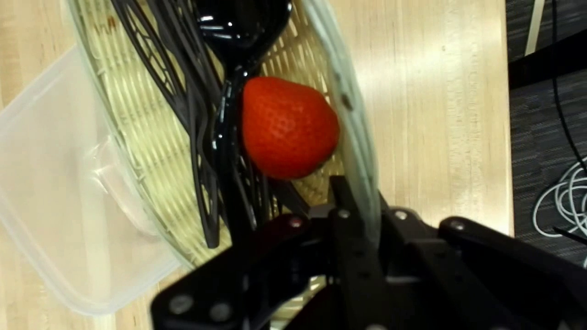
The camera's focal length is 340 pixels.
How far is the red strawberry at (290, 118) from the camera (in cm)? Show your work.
Physical size ≈ 4.7 cm
Edges: (290, 81), (290, 179)
Size in the image = 179 − 81 = 98 px
Distance = focal length × physical size ÷ size in the image = 340 × 4.7 ÷ 98 = 16.3 cm
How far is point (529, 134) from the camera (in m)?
1.187
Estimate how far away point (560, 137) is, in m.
1.172
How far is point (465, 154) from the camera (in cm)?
30.2
